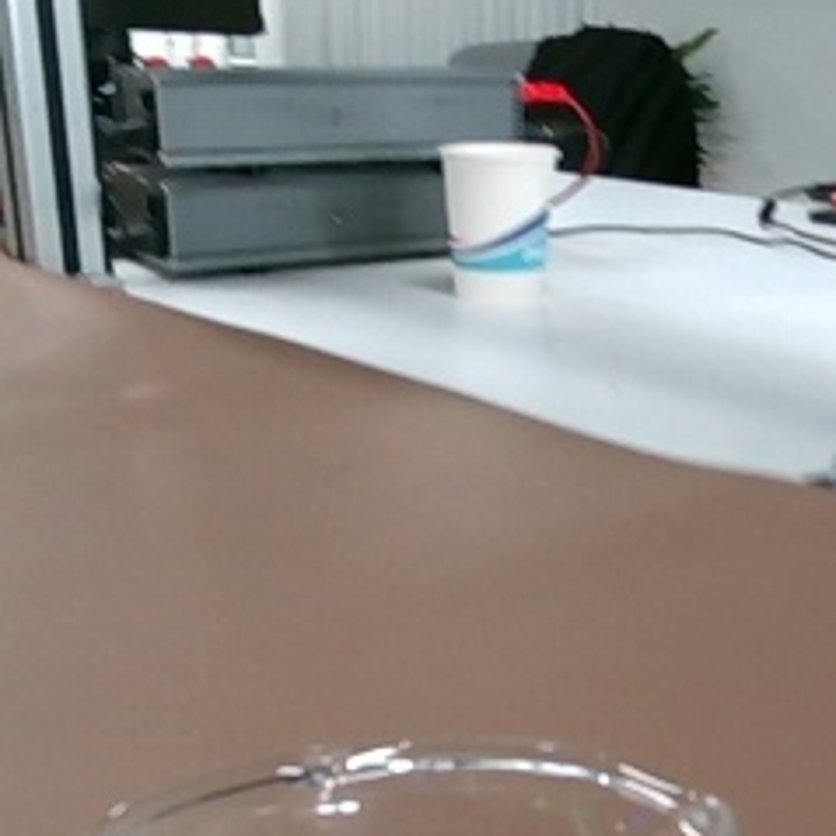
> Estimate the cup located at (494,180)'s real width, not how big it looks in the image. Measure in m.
Just about 0.056m.
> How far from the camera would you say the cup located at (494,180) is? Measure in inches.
Its depth is about 29.8in.
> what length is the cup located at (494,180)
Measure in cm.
About 8.7cm.
